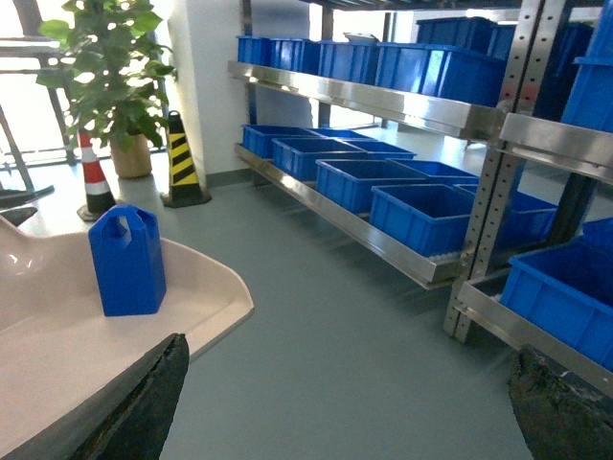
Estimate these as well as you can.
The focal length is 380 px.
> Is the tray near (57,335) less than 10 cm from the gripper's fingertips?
No
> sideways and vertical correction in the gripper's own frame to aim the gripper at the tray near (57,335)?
21.5 cm left; 14.7 cm down
